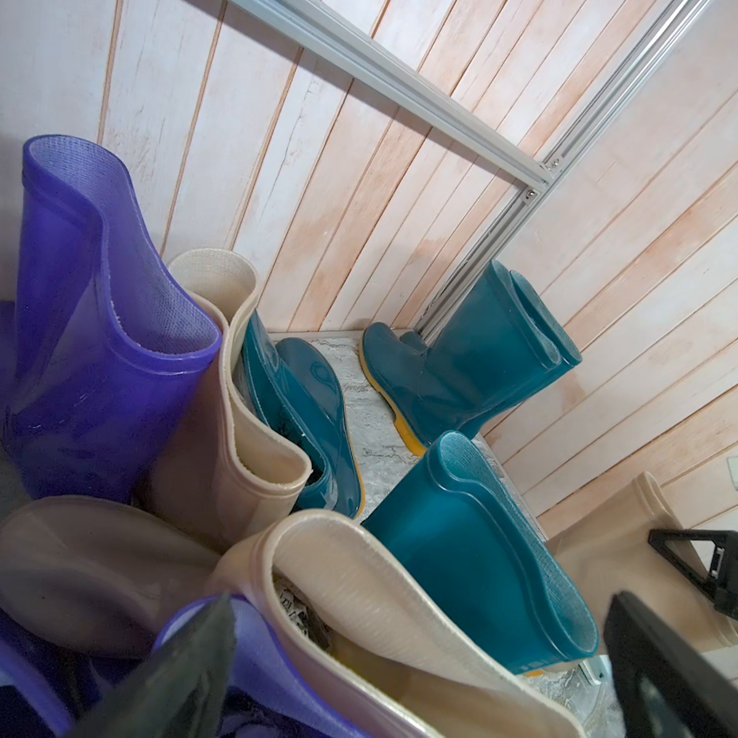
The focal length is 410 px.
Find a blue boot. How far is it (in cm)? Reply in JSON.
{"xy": [502, 349], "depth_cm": 54.2}
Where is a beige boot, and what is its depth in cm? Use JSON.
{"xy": [605, 555], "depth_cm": 46.2}
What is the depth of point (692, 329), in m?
0.64
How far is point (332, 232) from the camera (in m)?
0.57
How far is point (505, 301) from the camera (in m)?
0.53
